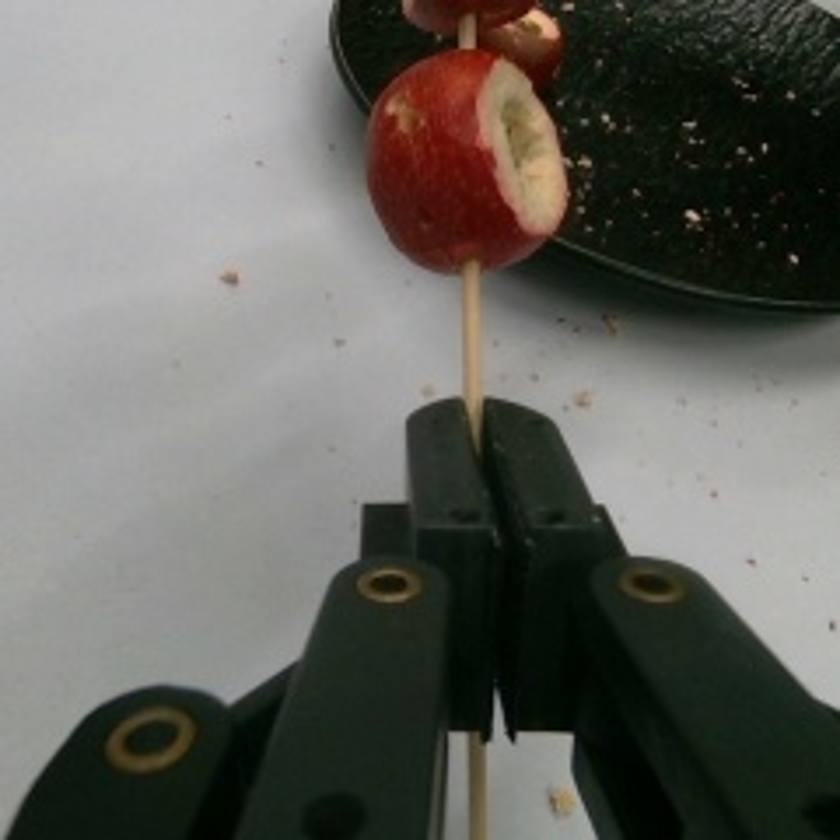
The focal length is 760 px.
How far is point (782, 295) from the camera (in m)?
0.180
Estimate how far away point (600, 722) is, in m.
0.067
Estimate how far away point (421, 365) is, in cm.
17.8
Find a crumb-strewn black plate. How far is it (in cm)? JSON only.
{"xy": [785, 187], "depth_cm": 23.2}
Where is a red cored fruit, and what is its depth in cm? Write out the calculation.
Pixel: (463, 173)
Edges: (467, 50), (467, 260)
Span in pixels = 260 − 50 = 210 px
Actual span ≈ 2.4 cm
Distance = focal length × actual span ÷ span in pixels = 760 × 2.4 ÷ 210 = 8.7 cm
